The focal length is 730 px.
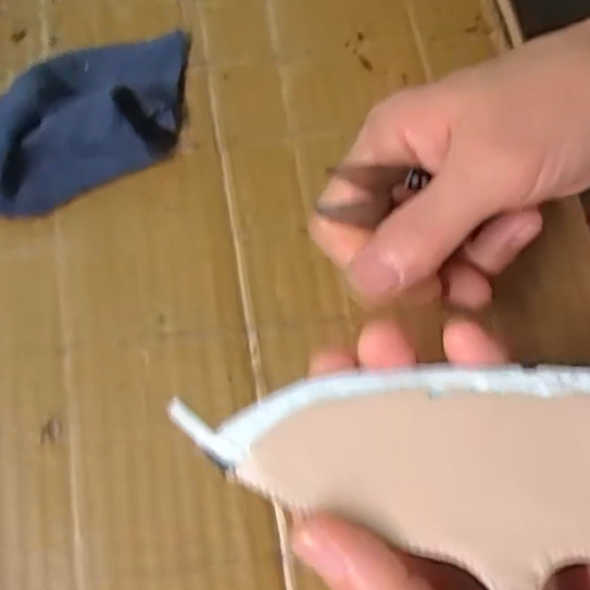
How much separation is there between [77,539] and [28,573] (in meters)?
0.019

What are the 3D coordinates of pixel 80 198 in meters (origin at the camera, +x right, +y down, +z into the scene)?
(-0.087, -0.039, 0.289)

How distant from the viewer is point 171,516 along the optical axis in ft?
0.837

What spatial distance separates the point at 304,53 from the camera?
0.318 m

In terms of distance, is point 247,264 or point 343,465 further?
point 247,264

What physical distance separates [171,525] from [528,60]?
7.75 inches

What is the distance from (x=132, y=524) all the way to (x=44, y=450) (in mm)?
42

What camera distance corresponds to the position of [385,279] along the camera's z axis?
0.734 feet

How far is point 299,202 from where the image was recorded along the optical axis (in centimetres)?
29.8

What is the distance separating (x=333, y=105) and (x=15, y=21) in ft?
0.487

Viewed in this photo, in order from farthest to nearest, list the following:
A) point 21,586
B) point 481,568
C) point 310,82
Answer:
point 310,82
point 21,586
point 481,568

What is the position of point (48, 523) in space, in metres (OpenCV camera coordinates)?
(-0.087, 0.080, 0.253)

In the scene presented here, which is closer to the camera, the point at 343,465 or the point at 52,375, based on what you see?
the point at 343,465

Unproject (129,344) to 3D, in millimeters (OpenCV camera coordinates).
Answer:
(-62, 19, 271)

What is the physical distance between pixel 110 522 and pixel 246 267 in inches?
4.18

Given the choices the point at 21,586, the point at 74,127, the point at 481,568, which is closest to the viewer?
the point at 481,568

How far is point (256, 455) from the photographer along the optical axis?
0.634 feet

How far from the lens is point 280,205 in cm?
29.7

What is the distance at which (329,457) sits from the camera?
0.193 metres

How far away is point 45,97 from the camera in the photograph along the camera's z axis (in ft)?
0.944

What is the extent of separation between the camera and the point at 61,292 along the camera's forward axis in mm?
278

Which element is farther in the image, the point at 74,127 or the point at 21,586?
the point at 74,127

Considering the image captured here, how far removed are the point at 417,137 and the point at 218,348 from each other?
106 mm
